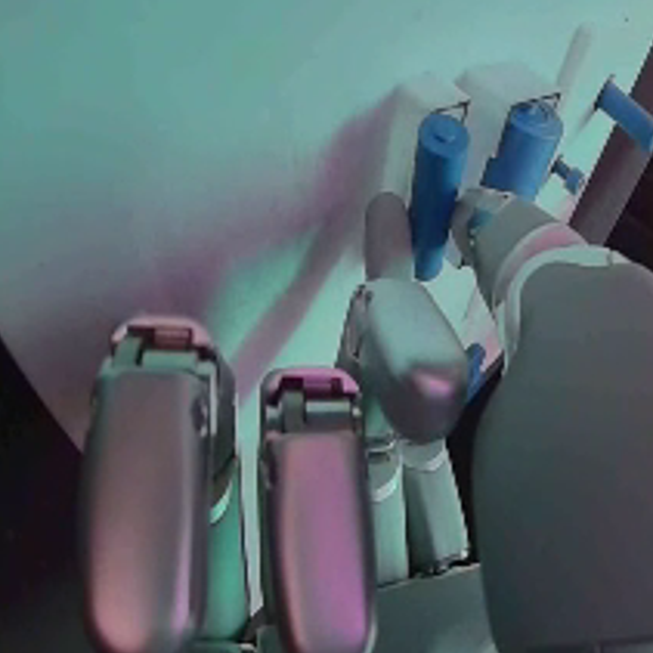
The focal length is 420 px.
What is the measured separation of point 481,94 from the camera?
0.12 m

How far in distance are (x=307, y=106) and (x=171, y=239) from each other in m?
0.04

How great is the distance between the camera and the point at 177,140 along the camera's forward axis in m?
0.09

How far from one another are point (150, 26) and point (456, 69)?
3.74 inches

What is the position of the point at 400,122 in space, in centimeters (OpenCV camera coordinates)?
(2.0, -4.8, 11.9)

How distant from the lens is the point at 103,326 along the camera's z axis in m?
0.10

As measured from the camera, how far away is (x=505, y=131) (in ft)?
0.41

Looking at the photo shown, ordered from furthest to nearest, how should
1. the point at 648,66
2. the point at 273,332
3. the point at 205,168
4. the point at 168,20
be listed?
the point at 648,66, the point at 273,332, the point at 205,168, the point at 168,20

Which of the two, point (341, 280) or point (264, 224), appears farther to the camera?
point (341, 280)

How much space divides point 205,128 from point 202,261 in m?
0.03

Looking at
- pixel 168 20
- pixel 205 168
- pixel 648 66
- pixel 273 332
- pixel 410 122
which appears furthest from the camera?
pixel 648 66

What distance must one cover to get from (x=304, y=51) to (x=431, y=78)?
4.7cm

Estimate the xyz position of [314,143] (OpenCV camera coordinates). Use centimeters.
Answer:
(-0.5, -3.8, 10.9)

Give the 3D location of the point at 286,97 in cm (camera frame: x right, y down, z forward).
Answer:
(-1.1, -4.3, 9.6)

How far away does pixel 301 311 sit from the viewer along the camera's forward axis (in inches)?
5.72

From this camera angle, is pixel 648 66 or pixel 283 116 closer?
pixel 283 116

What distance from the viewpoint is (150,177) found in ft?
0.28

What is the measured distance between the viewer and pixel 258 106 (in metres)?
0.09

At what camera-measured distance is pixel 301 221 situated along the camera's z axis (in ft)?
0.40

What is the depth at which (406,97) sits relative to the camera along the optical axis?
0.11 m

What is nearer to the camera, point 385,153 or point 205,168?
point 205,168

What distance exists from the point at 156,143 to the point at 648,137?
23.0 centimetres

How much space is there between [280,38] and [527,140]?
87 millimetres
